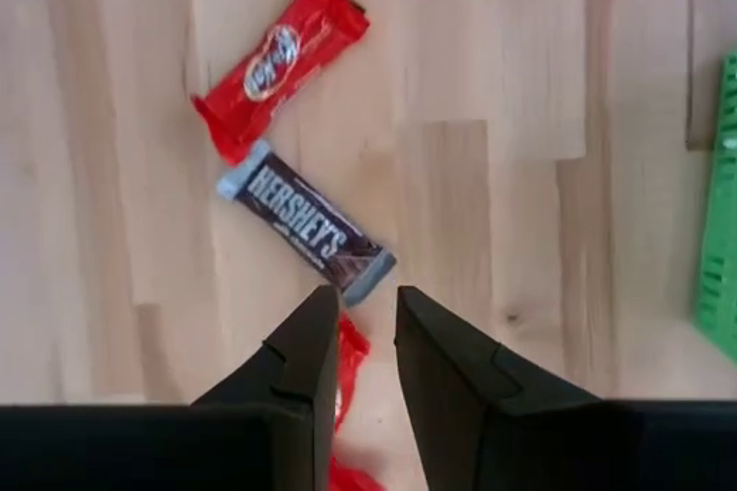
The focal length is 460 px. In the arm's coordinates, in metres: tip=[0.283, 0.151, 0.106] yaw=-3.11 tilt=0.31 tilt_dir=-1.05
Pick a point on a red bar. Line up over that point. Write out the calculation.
Red bar: pixel (352, 357)
Spot straight below the gripper: (392, 254)
Gap right in the picture ≈ -0.018 m
Gap up in the picture ≈ -0.047 m
Picture right, in the arm's axes = (cos(yaw), sin(yaw)) = (cos(-3.11), sin(-3.11)) = (-1.000, -0.032)
Picture up, in the arm's axes = (-sin(yaw), cos(yaw)) = (0.032, -1.000)
Move = gap right * picture right + gap up * picture up = -0.018 * (-1.000, -0.032) + (-0.047) * (0.032, -1.000) = (0.016, 0.048) m
Goal = tip + move = (0.283, 0.151) + (0.016, 0.048) = (0.299, 0.199) m
Distance to move = sqrt(0.016^2 + 0.048^2) = 0.051 m
Lined up to begin with (within 0.02 m)? 0.051 >= 0.02, so no
